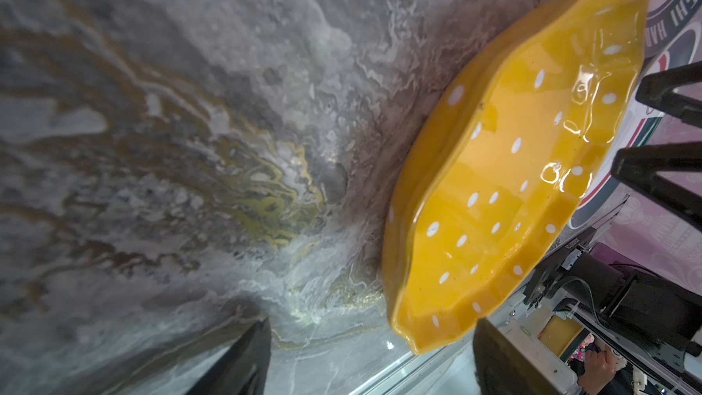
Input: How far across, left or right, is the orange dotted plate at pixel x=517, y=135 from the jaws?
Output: Right 0.072 m
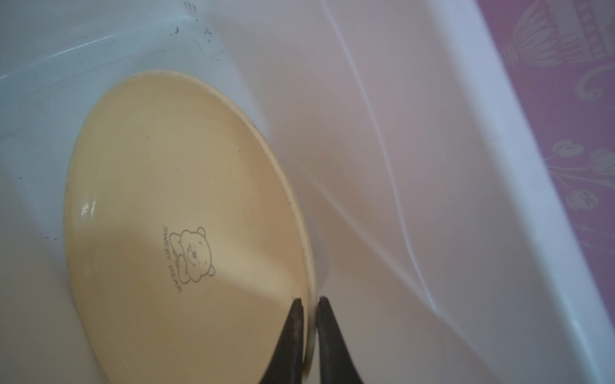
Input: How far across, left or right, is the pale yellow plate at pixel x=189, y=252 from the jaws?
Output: Left 0.076 m
